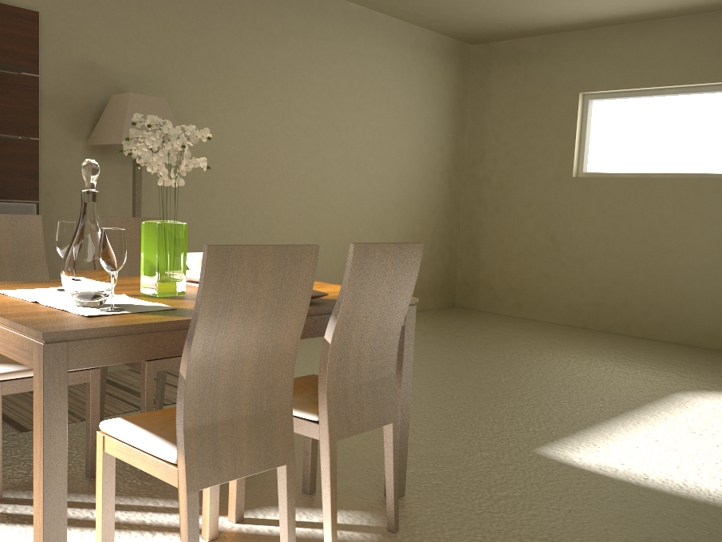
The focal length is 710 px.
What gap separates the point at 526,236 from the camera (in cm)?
761

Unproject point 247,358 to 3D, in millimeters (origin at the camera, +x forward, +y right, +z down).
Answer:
(1880, -300, 233)

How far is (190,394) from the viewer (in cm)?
178

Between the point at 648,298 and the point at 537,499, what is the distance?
14.6ft

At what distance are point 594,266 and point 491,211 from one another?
1.37 meters

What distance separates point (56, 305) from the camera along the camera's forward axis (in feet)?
6.79

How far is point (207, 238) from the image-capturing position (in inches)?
226

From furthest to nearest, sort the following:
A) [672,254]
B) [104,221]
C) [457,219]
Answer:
[457,219]
[672,254]
[104,221]

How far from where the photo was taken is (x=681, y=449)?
11.5ft

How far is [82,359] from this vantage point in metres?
1.78

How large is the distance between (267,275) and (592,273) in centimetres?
588

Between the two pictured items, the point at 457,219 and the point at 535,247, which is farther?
the point at 457,219

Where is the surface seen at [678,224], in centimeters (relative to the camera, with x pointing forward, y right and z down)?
(650, 294, -43)

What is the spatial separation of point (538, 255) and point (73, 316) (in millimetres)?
6199

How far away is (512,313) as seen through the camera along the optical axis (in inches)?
306

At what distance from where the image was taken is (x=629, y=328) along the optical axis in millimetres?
6847

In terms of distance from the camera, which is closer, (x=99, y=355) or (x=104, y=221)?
(x=99, y=355)

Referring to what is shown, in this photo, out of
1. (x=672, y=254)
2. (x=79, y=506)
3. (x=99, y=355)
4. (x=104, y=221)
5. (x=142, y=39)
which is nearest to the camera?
(x=99, y=355)

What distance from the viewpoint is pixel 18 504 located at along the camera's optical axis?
2.55m

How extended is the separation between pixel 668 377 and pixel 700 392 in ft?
1.30

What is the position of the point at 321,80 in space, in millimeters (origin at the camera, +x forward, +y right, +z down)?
(6459, -353, -1728)

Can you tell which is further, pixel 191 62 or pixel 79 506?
pixel 191 62

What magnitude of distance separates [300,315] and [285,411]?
0.28m
